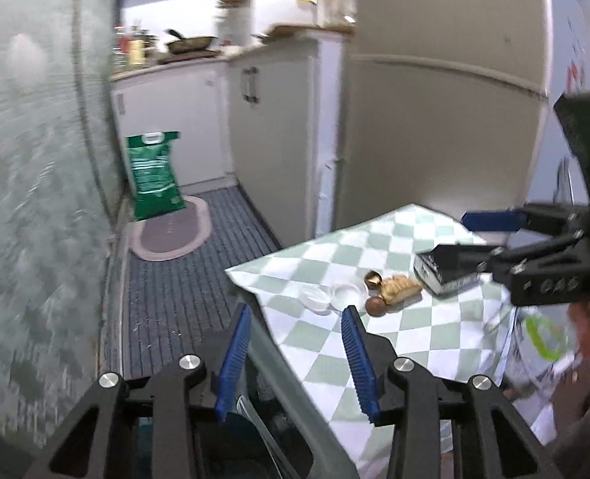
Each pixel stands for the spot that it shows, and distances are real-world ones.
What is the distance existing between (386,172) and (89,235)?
797mm

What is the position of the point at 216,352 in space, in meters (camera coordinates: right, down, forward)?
(-0.027, 0.039, 0.085)

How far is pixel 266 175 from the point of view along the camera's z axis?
0.963 m

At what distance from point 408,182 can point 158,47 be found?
1.728m

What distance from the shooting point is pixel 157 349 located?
26.21 inches

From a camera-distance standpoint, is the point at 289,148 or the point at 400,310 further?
the point at 289,148

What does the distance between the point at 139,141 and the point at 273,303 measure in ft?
4.178

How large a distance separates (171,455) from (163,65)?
4.706ft

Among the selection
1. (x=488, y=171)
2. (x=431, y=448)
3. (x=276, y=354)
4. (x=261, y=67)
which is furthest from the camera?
(x=261, y=67)

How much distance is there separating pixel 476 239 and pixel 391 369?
33.5cm

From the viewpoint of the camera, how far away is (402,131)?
416 millimetres

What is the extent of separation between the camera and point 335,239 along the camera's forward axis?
0.321 m

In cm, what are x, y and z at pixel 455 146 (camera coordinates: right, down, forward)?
(22.9, -13.2, 32.5)

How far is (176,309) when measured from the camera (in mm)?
790

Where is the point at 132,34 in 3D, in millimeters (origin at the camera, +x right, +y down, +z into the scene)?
(-807, -1027, 890)

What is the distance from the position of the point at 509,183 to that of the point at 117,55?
1.547m

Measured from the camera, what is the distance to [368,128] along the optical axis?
0.503 m

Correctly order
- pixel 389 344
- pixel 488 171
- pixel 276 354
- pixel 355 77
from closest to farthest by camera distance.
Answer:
pixel 389 344 < pixel 276 354 < pixel 488 171 < pixel 355 77

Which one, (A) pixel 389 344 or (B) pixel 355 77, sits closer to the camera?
(A) pixel 389 344

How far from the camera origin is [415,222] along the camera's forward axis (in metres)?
0.361

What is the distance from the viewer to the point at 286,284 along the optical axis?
0.268m

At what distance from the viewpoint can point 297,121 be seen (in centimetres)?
63.5

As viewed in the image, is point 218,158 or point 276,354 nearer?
point 276,354
